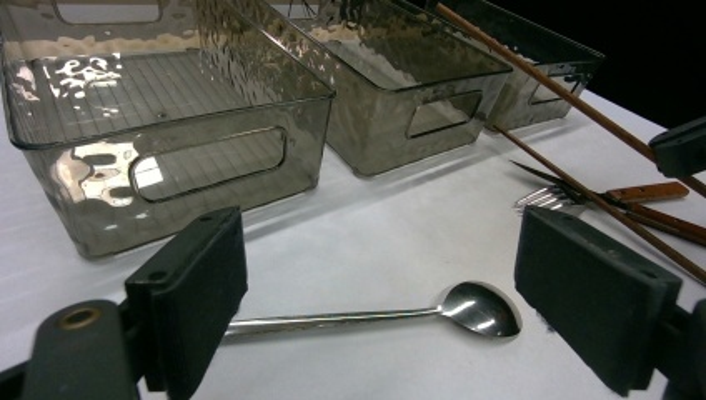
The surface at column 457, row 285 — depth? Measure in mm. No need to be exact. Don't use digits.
two hundred nineteen millimetres
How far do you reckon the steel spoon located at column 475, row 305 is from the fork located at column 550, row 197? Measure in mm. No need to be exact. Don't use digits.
one hundred fifty millimetres
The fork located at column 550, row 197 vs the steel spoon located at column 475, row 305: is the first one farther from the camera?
yes
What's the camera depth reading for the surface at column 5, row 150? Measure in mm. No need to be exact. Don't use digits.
two hundred forty-three millimetres
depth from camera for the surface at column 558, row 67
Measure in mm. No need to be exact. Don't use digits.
three hundred fifty-two millimetres
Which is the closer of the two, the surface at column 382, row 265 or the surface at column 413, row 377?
the surface at column 413, row 377
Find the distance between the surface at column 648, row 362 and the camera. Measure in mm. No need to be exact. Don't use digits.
sixty-six millimetres
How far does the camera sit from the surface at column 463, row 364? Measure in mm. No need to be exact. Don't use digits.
one hundred eighty-nine millimetres
